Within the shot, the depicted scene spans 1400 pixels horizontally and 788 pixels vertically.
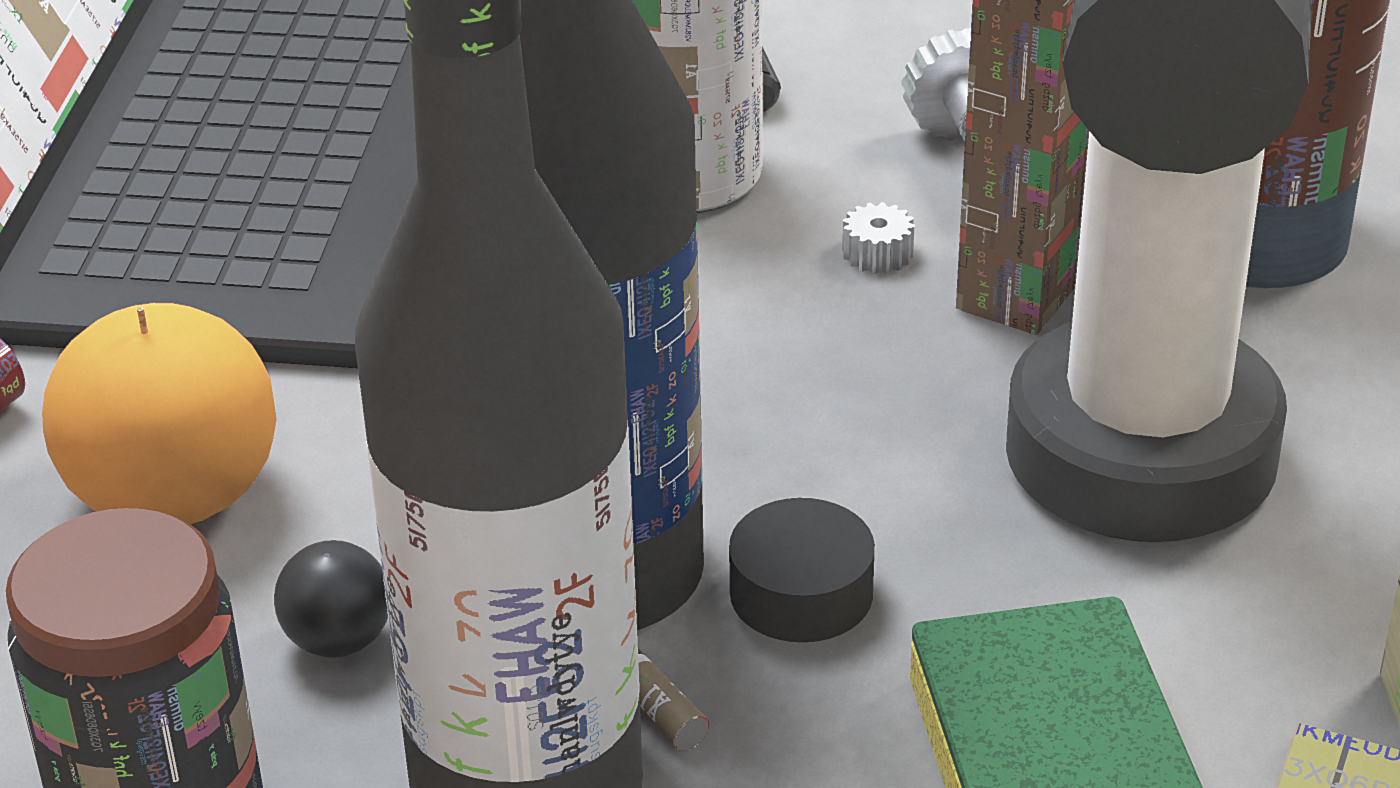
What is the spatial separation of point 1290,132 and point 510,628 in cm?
41.3

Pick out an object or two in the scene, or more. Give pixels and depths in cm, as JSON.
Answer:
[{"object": "ball", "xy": [331, 598], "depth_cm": 89.2}, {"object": "gear", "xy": [878, 238], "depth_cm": 107.9}]

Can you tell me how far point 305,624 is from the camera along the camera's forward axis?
0.895m

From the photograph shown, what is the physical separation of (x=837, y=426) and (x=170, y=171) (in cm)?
31.9

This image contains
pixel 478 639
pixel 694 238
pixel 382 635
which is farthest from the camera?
pixel 382 635

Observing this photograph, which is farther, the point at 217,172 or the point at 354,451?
the point at 217,172

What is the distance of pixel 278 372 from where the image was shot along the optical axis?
3.419 ft

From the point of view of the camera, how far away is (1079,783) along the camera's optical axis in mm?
831

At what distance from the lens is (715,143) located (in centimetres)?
109.8

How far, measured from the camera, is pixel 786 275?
1.086 metres

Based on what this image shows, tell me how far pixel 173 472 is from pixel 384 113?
28.3 centimetres

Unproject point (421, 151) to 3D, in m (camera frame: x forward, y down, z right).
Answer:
(0.709, -0.064, -0.074)

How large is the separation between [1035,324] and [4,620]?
1.333ft

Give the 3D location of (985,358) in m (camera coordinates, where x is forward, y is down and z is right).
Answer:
(1.042, -0.014, 0.111)

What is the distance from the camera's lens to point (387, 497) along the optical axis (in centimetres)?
76.6

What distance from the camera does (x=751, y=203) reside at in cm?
112.7

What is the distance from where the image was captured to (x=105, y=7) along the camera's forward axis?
3.944 ft

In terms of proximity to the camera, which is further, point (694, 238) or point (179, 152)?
point (179, 152)
